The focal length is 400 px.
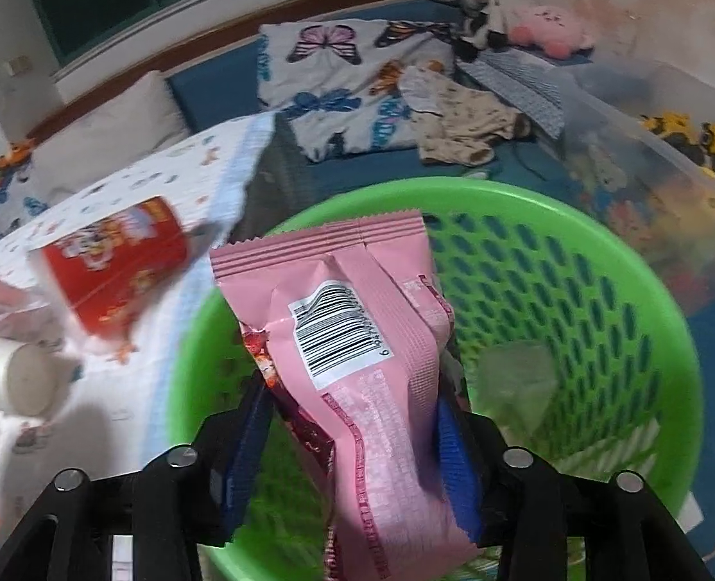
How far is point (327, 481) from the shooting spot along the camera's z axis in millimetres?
103

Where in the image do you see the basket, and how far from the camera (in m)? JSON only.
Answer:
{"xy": [665, 316], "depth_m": 0.159}

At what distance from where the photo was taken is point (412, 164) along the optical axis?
90.7 centimetres

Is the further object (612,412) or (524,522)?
(612,412)

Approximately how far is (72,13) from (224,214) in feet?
7.497

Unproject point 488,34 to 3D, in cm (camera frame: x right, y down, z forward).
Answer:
(36.8, -70.4, 88.7)

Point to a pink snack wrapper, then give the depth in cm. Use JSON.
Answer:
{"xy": [370, 355], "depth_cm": 10.3}

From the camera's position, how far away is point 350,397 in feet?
0.326

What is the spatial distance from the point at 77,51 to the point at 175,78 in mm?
1209

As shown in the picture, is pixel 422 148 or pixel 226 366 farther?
pixel 422 148

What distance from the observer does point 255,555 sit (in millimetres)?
126

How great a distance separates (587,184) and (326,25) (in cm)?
86.2

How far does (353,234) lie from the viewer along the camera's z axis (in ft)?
0.438

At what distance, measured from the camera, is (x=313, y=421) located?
0.102m

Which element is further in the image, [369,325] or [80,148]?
[80,148]

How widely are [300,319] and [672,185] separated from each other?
0.518 meters

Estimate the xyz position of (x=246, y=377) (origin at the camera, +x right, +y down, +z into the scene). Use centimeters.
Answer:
(-6.7, 5.3, 22.8)

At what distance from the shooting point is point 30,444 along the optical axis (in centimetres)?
19.6

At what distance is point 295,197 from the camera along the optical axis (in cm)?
53.9
